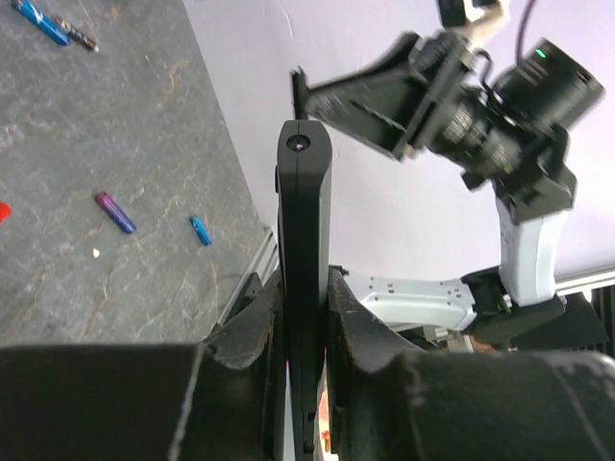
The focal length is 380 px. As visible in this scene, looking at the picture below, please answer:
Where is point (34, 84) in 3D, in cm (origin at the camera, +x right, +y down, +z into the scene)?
(-20.6, -10.8, 27.5)

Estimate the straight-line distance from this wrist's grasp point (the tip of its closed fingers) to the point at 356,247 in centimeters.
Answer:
69.6

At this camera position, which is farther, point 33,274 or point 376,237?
point 376,237

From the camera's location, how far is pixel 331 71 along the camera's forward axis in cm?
71.0

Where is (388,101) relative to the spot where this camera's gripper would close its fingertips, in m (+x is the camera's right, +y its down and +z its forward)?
(0.059, -0.117, 0.133)

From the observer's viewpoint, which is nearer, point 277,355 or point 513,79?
point 277,355

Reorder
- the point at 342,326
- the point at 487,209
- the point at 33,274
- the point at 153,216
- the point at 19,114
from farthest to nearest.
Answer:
the point at 487,209 → the point at 153,216 → the point at 19,114 → the point at 33,274 → the point at 342,326

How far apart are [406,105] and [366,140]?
0.040 meters

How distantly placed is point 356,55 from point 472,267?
52.0 centimetres

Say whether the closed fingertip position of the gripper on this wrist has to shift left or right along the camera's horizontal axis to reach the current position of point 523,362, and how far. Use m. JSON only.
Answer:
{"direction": "right", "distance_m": 0.021}

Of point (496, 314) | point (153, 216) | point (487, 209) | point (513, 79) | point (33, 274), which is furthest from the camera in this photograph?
point (487, 209)

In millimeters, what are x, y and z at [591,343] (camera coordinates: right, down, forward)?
(665, 268, 892)

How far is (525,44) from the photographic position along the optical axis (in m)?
0.675

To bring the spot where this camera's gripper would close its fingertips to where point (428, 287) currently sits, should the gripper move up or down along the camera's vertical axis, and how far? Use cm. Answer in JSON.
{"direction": "down", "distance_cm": 6.0}

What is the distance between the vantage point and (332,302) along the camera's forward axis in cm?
10.8

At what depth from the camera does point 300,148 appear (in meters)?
0.093

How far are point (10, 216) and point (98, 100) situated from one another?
6.34 inches

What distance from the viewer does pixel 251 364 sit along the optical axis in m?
0.060

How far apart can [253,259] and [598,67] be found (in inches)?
28.26

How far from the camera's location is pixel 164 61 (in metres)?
0.512

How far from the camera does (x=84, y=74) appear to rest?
0.334 metres

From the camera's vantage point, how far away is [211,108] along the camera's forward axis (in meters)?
0.654

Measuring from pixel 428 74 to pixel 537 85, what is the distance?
102 millimetres

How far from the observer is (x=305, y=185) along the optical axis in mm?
86

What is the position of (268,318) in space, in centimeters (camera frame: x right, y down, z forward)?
(-1.1, 2.2, 9.5)

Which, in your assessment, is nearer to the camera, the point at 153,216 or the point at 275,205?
the point at 153,216

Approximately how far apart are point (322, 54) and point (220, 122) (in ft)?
0.753
